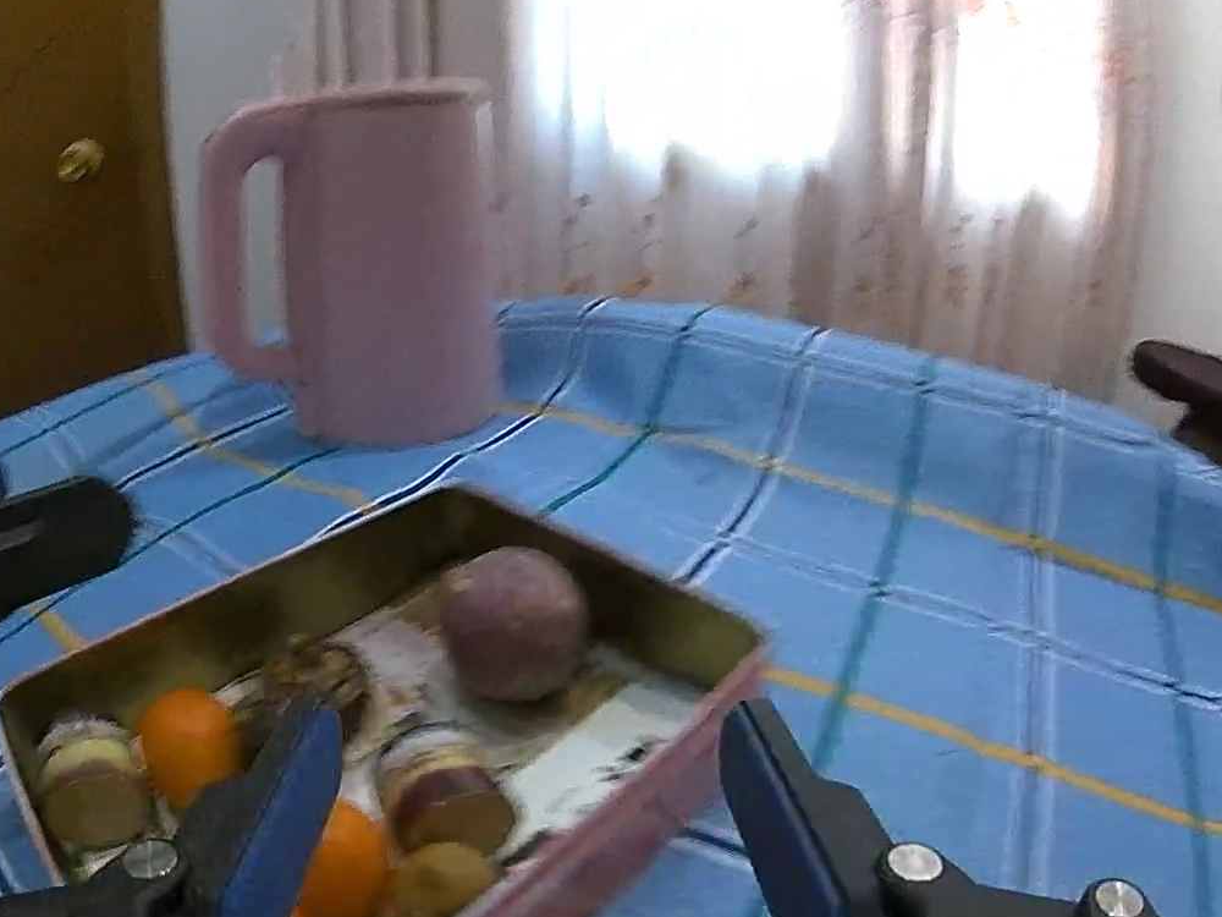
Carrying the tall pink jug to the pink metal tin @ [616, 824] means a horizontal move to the right in the frame.
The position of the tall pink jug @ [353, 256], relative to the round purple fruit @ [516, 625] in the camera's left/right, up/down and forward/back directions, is 4 in to the left, 7 in up and 7 in forward.
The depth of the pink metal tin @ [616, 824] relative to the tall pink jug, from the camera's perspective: closer.
